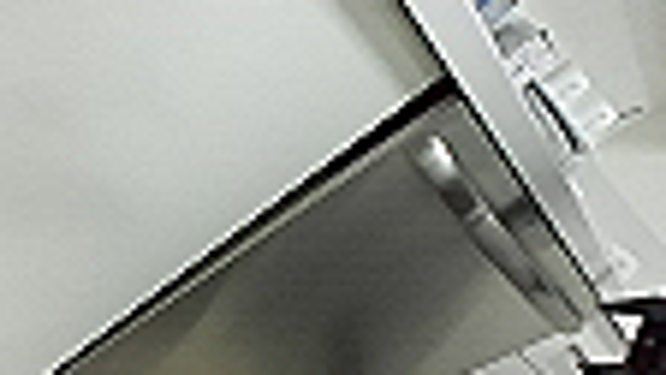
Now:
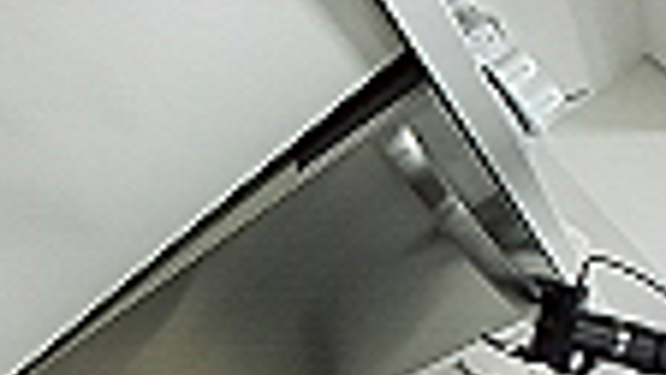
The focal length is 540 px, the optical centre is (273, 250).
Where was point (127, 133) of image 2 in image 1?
[162, 141]
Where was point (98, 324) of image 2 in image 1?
[134, 324]
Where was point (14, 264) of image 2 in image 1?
[54, 262]
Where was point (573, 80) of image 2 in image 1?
[628, 97]
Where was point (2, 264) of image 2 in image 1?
[43, 262]
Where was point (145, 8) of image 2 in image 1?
[182, 23]
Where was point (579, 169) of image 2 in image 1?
[630, 188]
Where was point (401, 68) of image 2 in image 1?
[435, 87]
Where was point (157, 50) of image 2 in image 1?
[192, 62]
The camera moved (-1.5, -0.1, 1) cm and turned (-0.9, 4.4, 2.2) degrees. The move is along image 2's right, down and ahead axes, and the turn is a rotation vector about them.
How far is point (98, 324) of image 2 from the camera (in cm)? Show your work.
In image 1: (134, 324)
Lens distortion: small
With the camera's turn undone = (134, 324) rotated by (0.9, -4.4, -2.2) degrees = (92, 323)
Disparity in x = 92 − 98 = -6 px, too small to triangulate
Depth by eye ≈ 67.4 cm
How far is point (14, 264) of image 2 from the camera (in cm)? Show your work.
In image 1: (54, 262)
Lens distortion: small
With the camera's turn undone = (54, 262) rotated by (0.9, -4.4, -2.2) degrees = (5, 263)
Disparity in x = 5 − 14 = -9 px, too small to triangulate
Depth by eye ≈ 57.4 cm
